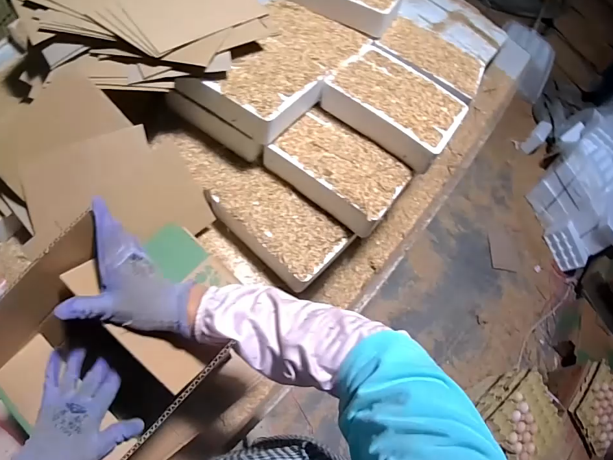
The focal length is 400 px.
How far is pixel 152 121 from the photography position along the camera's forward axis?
0.740 meters

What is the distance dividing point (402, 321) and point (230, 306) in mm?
1299

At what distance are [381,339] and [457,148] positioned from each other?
1038 millimetres

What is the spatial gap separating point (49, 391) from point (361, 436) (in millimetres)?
340

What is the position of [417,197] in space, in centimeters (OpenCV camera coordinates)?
(32.1, -9.8, 111.0)

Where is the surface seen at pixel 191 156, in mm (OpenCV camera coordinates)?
(-215, -144, 732)

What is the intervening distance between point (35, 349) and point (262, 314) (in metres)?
0.290

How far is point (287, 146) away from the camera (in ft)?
2.275

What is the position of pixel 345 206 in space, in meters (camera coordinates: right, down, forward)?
(0.072, -0.042, 0.722)

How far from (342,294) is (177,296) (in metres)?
0.617

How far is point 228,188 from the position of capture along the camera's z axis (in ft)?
2.328

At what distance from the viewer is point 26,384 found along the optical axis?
367 millimetres

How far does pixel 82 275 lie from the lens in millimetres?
375

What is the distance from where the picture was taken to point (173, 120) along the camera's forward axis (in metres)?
0.750

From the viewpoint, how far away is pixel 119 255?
37.5cm

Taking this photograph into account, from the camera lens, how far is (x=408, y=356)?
1.047 ft

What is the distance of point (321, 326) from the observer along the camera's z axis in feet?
1.153
